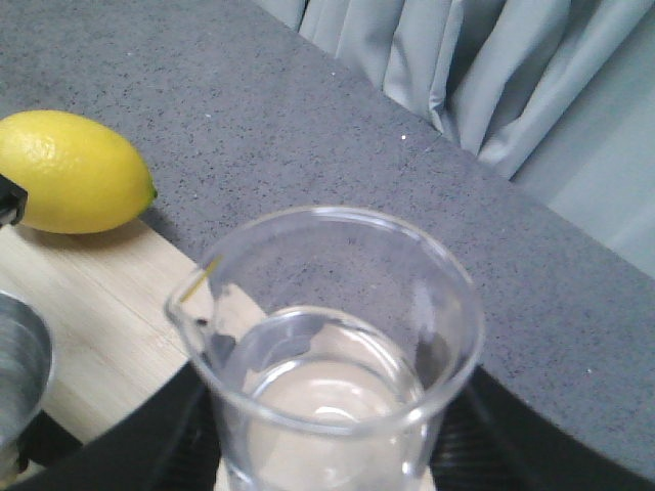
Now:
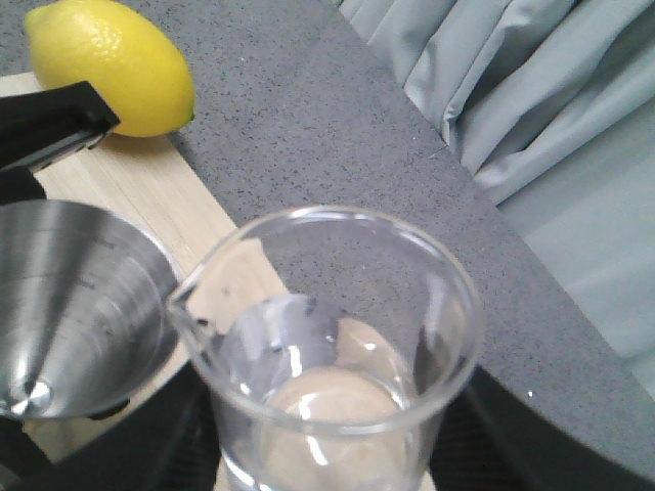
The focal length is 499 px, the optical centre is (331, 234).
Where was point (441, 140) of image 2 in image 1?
[434, 130]
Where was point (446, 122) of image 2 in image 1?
[433, 111]
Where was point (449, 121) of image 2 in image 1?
[436, 109]
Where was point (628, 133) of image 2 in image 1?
[625, 68]
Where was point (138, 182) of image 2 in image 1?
[118, 273]
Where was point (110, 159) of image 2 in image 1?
[86, 259]
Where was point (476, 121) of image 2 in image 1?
[463, 100]
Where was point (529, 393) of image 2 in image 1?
[588, 370]
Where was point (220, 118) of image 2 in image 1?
[195, 181]
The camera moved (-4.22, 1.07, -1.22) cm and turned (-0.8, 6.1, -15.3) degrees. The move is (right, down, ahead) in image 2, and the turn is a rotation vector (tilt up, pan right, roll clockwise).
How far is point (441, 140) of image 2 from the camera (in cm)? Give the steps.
Match in image 1: (434, 130)
Lens distortion: small
With the camera's turn undone = (434, 130) rotated by (0.8, -6.1, 15.3) degrees = (405, 148)
Disparity in x = 405 - 441 = -36 px
Pixels from centre = 405 - 331 = 74 px
Depth = (focal length * move right - pixels from centre * move ahead) / disparity = (499 * (-4.22) - 74 * (-1.22)) / (-36) = (-2105.78 - (-90.28)) / (-36) = -2015.5 / (-36) = 56.0 cm
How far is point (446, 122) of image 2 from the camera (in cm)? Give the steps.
Match in image 1: (433, 111)
Lens distortion: small
With the camera's turn undone = (433, 111) rotated by (0.8, -6.1, 15.3) degrees = (409, 130)
Disparity in x = 409 - 446 = -37 px
Pixels from centre = 409 - 331 = 78 px
Depth = (focal length * move right - pixels from centre * move ahead) / disparity = (499 * (-4.22) - 78 * (-1.22)) / (-37) = (-2105.78 - (-95.16)) / (-37) = -2010.62 / (-37) = 54.3 cm
